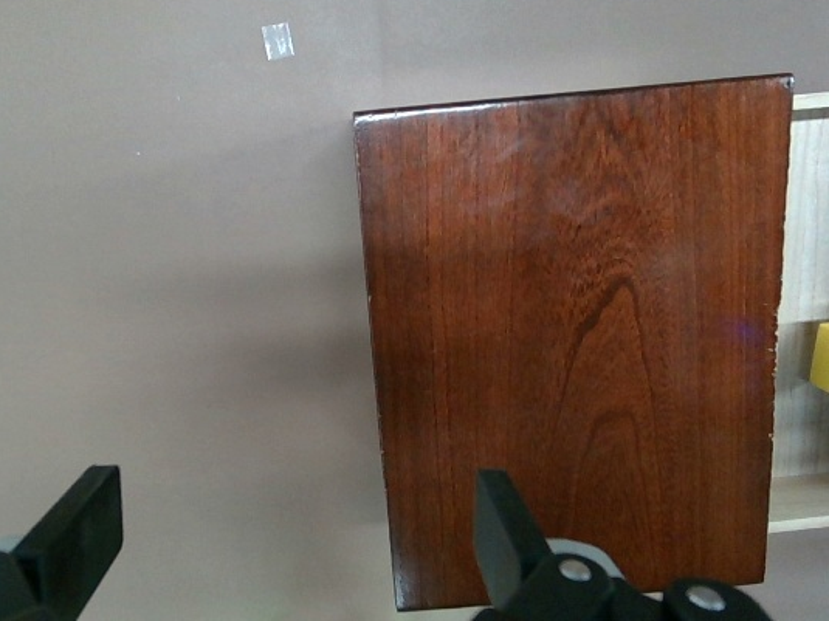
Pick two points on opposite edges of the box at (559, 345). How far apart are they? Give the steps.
Real span ≈ 25.5 cm
Edge pixels: (373, 360), (777, 328)
Span in pixels = √((777 − 373)² + (360 − 328)²) = 405 px
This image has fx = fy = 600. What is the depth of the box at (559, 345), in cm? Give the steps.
Depth = focal length × real span ÷ span in pixels = 600 × 25.5 ÷ 405 = 37.8 cm
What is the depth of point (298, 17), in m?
0.537
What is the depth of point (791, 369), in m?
0.478
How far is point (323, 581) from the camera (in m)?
0.652
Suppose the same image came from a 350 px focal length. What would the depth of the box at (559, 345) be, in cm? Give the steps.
Depth = focal length × real span ÷ span in pixels = 350 × 25.5 ÷ 405 = 22.0 cm
